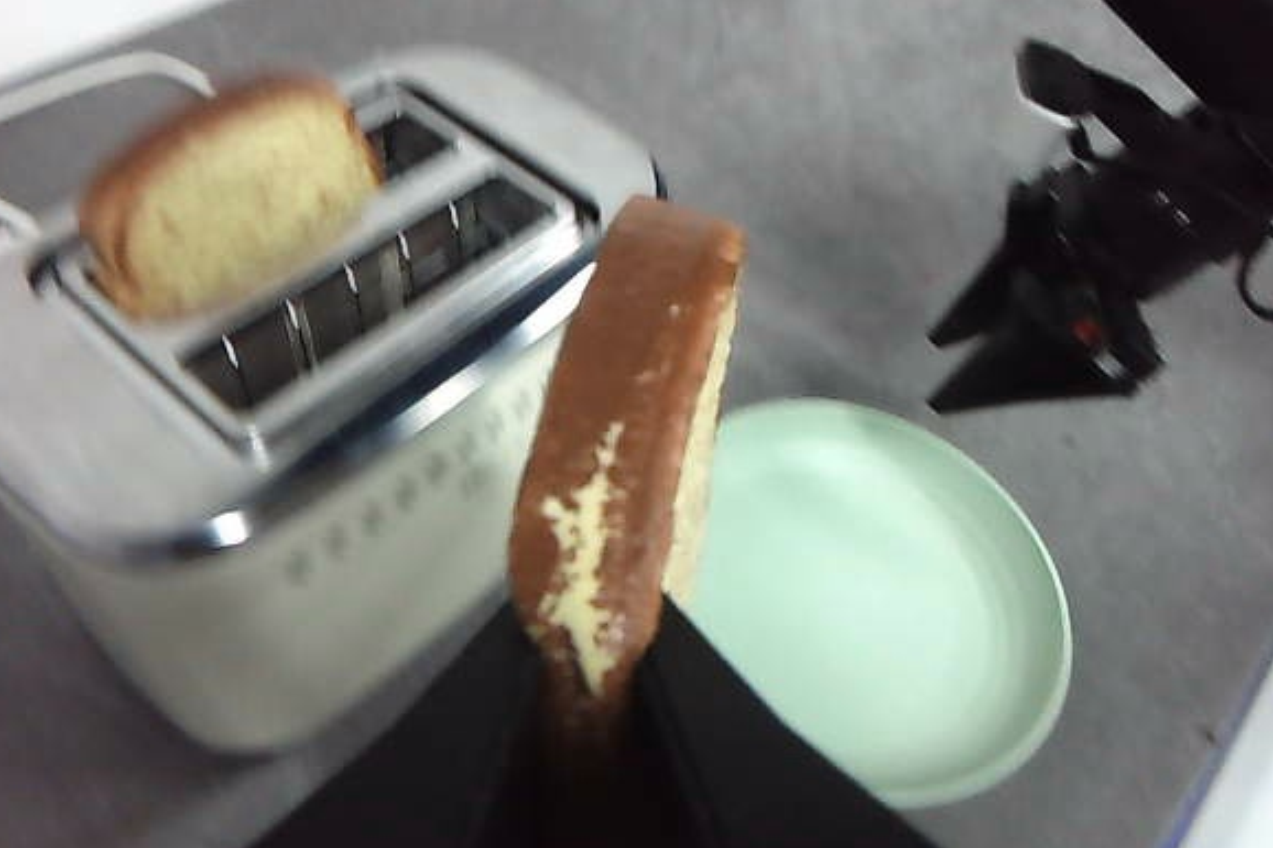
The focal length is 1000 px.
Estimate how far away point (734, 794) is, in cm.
7.5
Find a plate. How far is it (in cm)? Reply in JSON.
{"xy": [877, 586], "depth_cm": 48.6}
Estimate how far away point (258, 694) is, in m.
0.358
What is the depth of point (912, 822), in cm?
42.2
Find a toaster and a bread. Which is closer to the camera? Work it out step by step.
Toaster: pixel (260, 487), depth ≈ 28.6 cm
Bread: pixel (236, 186), depth ≈ 33.7 cm
Depths: 28.6 < 33.7
Answer: toaster
